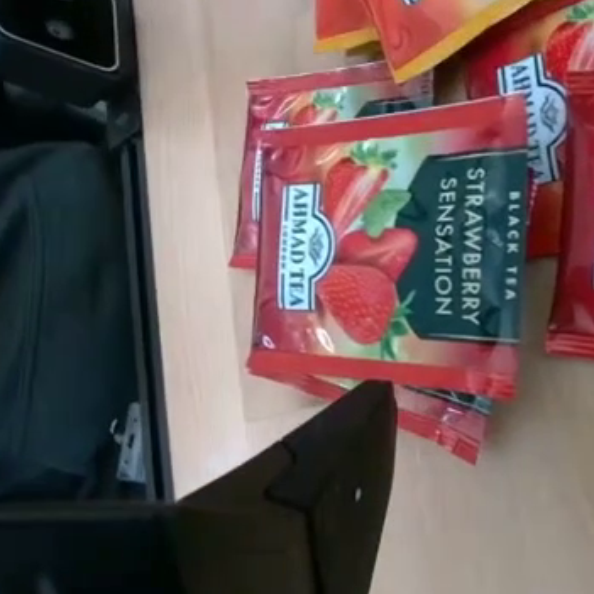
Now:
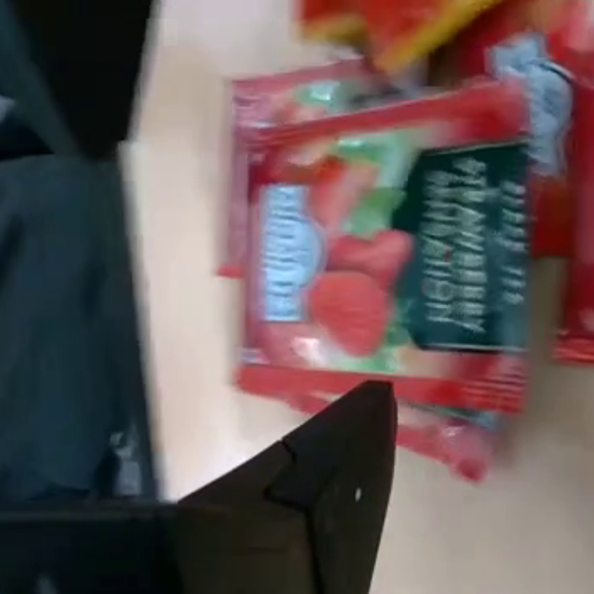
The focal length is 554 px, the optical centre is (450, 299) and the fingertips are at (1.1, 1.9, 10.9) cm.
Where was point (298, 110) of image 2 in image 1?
[313, 113]
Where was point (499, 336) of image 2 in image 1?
[495, 328]
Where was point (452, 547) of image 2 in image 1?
[446, 526]
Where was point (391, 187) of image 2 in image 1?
[400, 188]
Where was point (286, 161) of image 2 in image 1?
[301, 161]
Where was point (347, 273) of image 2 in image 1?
[357, 267]
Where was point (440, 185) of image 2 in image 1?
[444, 188]
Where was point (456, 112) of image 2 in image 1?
[462, 122]
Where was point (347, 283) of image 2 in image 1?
[356, 276]
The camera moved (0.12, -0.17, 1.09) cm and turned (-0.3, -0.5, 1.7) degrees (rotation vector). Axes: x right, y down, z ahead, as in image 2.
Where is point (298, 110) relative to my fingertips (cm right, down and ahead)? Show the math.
Match in image 1: (313, 113)
Lens distortion: small
Corrected for the turn = (313, 113) rotated by (0.3, 0.5, -1.7) degrees = (312, 114)
Parallax in x = 312 - 298 = 14 px
Pixels from centre = 312 - 450 = -138 px
Depth = (focal length × move right - pixels from centre × move ahead) / parallax = (554 × 0.12 - (-138) × 1.09) / 14 = (66.48 - (-150.42)) / 14 = 216.9 / 14 = 15.5 cm
Right of the camera = (x - centre x) × depth / focal length = (298 - 450) × 15.5 / 554 = -4.3 cm
Down from the camera = (y - centre y) × depth / focal length = (110 - 299) × 15.5 / 554 = -5.3 cm
From the fingertips = (right, down, depth) - fingertips = (-4.3, -5.3, 15.5) - (1.1, 1.9, 10.9) = (-5.4, -7.2, 4.6) cm
Between the fingers? no
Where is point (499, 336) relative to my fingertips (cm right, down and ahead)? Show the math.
Match in image 1: (495, 328)
Lens distortion: small
Corrected for the turn = (495, 328) rotated by (0.3, 0.5, -1.7) degrees = (501, 324)
Parallax in y = 324 - 336 = -12 px
Pixels from centre = 324 - 299 = 25 px
Depth = (focal length × move down - pixels from centre × move ahead) / parallax = (554 × (-0.17) - 25 × 1.09) / (-12) = (-94.18 - 27.25) / (-12) = -121.43 / (-12) = 10.1 cm
Right of the camera = (x - centre x) × depth / focal length = (499 - 450) × 10.1 / 554 = 0.9 cm
Down from the camera = (y - centre y) × depth / focal length = (336 - 299) × 10.1 / 554 = 0.7 cm
From the fingertips = (right, down, depth) - fingertips = (0.9, 0.7, 10.1) - (1.1, 1.9, 10.9) = (-0.2, -1.2, -0.8) cm
Between the fingers? maybe
